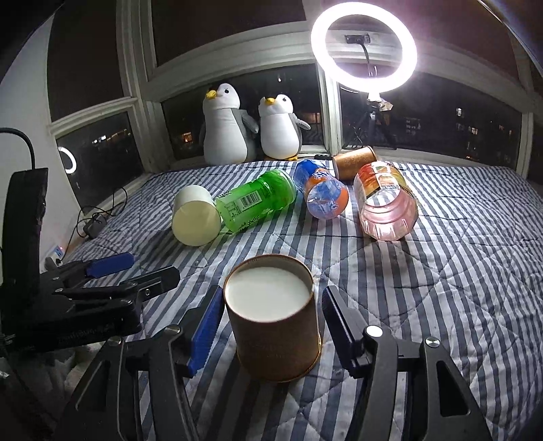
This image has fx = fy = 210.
[INFO] can see the striped blanket: Yes.
[INFO] lens-to-spot at pixel (x=291, y=70) distance (cm): 50.8
[INFO] sensor-to-spot at pixel (x=221, y=187) distance (cm): 48.5
[INFO] the brown paper cup @ (x=275, y=319) ↔ the spot at pixel (x=360, y=361) distance (cm): 4.8
